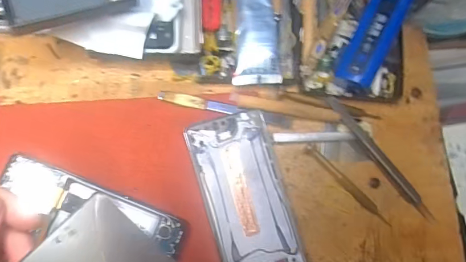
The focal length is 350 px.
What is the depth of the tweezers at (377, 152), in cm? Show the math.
Edges: (329, 97), (429, 218)
True size parallel to the image plane ≈ 15.1 cm
Apparent size = √((429 − 329)² + (218 − 97)²) = 157 px
Distance = focal length × true size ÷ apparent size = 350 × 15.1 ÷ 157 = 33.7 cm
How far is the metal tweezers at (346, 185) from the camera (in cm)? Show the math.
Edges: (307, 146), (388, 224)
True size parallel to the image plane ≈ 10.7 cm
Apparent size = √((388 − 307)² + (224 − 146)²) = 112 px
Distance = focal length × true size ÷ apparent size = 350 × 10.7 ÷ 112 = 33.4 cm
